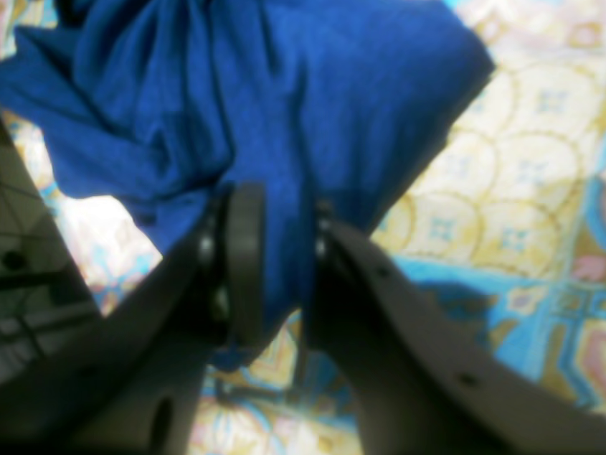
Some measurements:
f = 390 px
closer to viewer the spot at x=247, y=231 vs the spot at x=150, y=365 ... spot at x=150, y=365
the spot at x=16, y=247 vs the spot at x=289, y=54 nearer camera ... spot at x=289, y=54
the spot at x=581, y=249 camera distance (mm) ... 165
